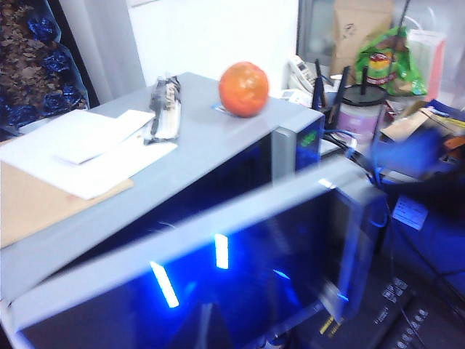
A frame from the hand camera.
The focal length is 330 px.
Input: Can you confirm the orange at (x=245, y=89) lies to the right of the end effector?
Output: yep
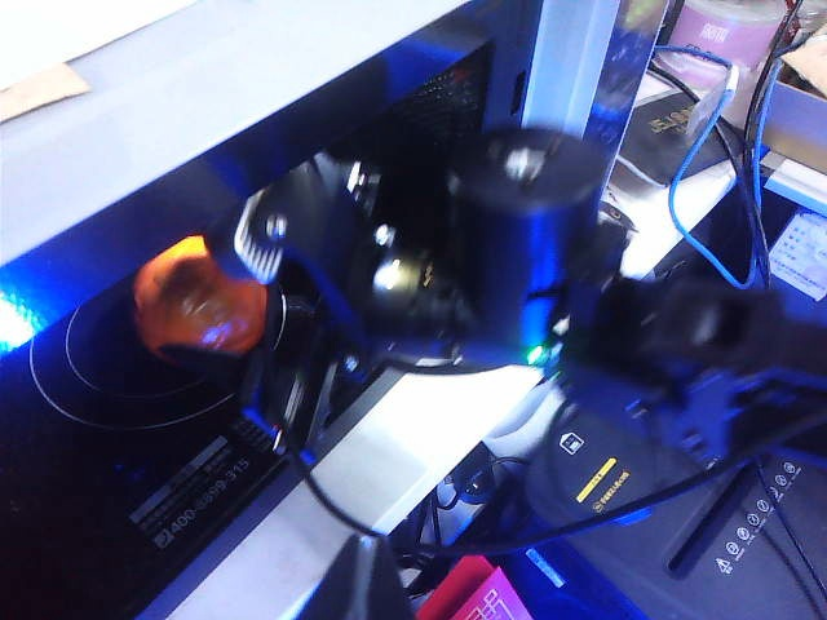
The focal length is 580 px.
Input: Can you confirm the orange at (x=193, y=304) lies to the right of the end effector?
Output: nope
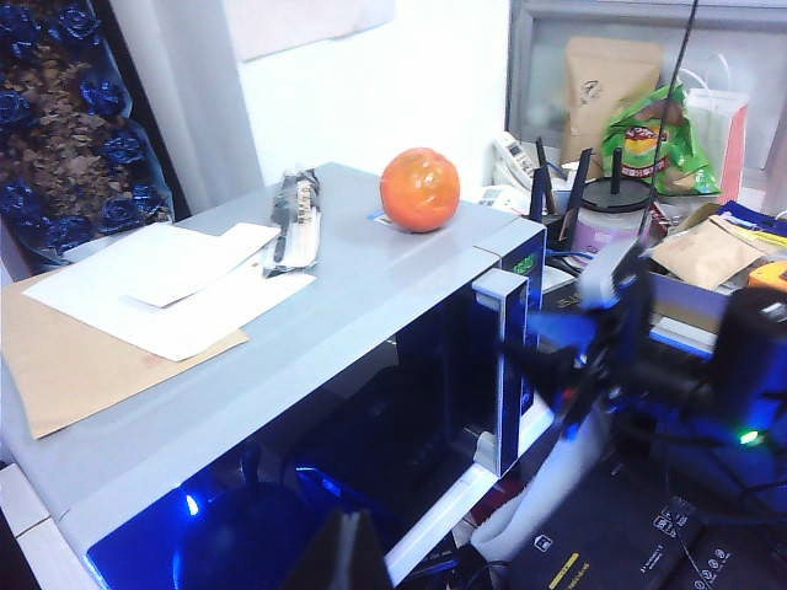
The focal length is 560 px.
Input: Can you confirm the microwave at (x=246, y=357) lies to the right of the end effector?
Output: nope
